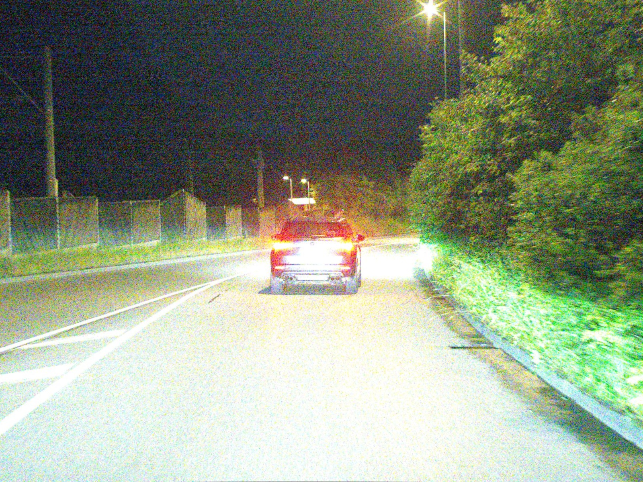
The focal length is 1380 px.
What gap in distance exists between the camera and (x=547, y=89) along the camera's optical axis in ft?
69.4

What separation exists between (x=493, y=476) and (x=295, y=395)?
4.02 metres

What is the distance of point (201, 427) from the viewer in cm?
1035

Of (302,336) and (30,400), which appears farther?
(302,336)

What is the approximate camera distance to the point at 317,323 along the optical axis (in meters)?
21.2

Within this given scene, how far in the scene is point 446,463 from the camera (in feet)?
29.0

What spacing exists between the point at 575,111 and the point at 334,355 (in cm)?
555

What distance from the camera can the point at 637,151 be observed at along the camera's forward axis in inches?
453

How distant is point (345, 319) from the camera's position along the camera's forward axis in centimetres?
2201

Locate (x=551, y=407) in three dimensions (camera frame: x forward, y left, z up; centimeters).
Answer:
(1153, -192, -138)

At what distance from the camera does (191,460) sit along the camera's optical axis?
8.88m

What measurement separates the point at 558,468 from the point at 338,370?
5967 millimetres

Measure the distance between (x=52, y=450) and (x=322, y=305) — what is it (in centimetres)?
1616

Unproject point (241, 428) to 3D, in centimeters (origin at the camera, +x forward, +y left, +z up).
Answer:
(1023, 59, -139)

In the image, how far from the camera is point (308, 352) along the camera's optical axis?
53.9 ft

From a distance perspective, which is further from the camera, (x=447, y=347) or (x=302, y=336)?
(x=302, y=336)

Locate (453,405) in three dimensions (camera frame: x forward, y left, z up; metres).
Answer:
(11.66, -1.11, -1.38)

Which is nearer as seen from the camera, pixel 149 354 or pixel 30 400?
pixel 30 400

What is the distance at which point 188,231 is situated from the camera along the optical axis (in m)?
54.5

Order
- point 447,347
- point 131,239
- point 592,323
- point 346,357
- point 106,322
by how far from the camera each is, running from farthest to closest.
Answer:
point 131,239 > point 106,322 > point 447,347 > point 346,357 > point 592,323

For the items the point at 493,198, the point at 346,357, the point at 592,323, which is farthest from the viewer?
the point at 493,198

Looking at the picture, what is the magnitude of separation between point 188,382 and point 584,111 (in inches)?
326

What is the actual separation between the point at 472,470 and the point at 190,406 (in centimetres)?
349
